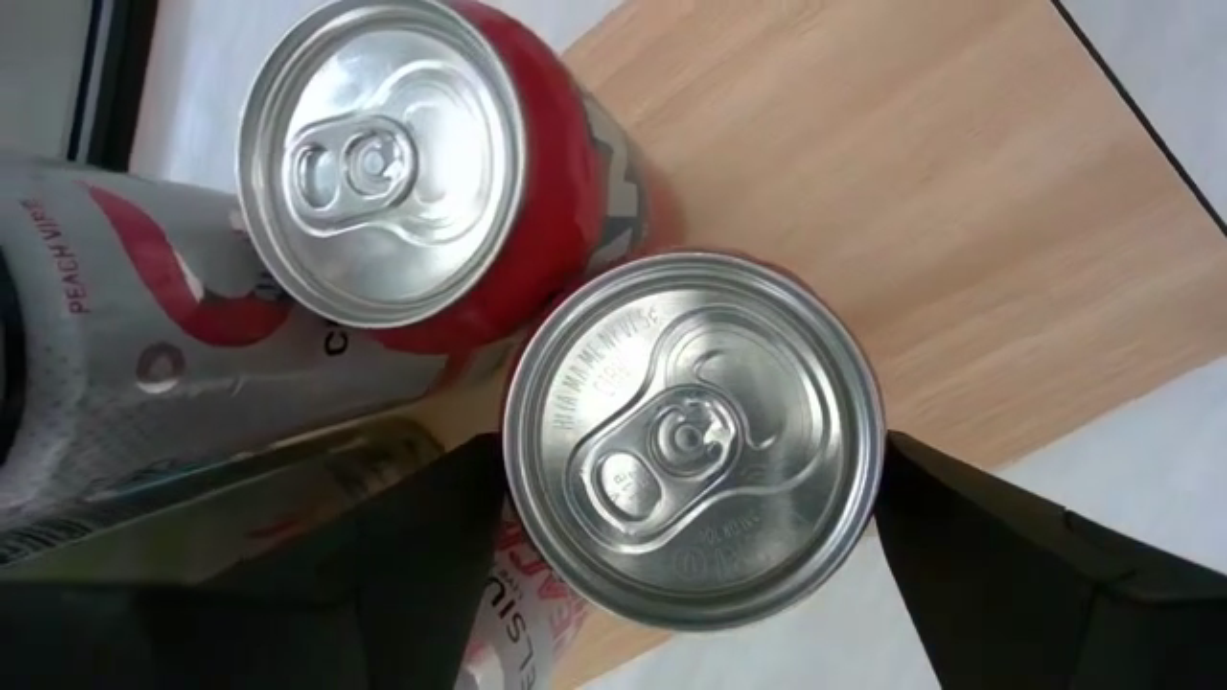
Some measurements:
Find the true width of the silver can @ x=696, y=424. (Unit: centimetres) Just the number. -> 5.5
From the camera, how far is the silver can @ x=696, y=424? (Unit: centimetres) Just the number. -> 9.0
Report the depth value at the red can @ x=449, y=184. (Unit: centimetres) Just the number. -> 9.7
